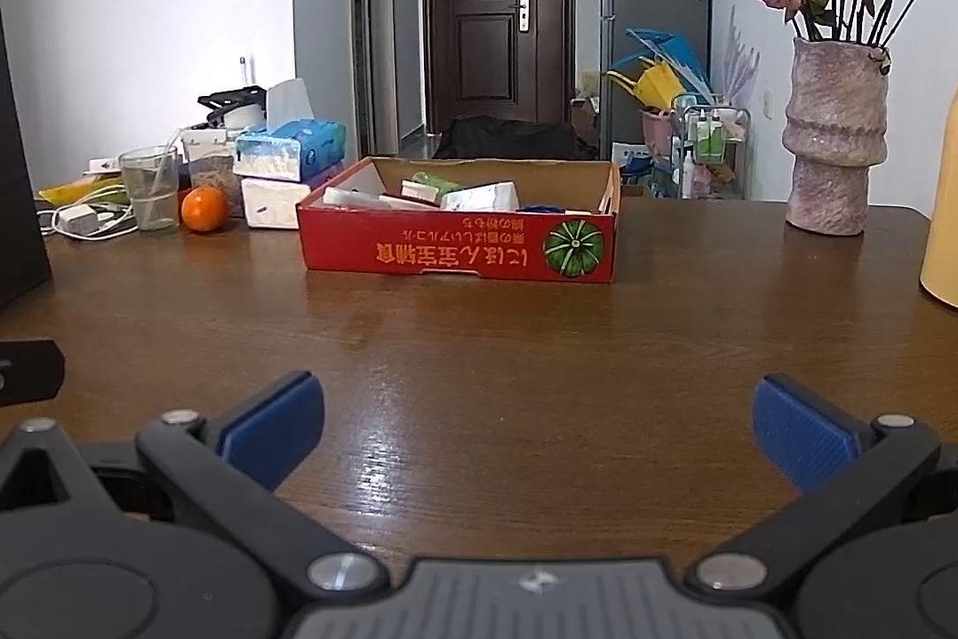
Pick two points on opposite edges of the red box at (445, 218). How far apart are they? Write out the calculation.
True size ~ 31.8 cm
Edges: (297, 215), (616, 222)
Size in pixels = sqrt((616 - 297)**2 + (222 - 215)**2) = 319 px
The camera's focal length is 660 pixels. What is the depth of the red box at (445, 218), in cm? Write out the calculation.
Depth = focal length * true size / size in pixels = 660 * 31.8 / 319 = 65.8 cm
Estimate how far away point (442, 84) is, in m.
5.012
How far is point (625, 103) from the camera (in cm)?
327.2
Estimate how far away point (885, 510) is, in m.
0.068
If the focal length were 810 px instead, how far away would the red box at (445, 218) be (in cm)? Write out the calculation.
Depth = focal length * true size / size in pixels = 810 * 31.8 / 319 = 80.7 cm
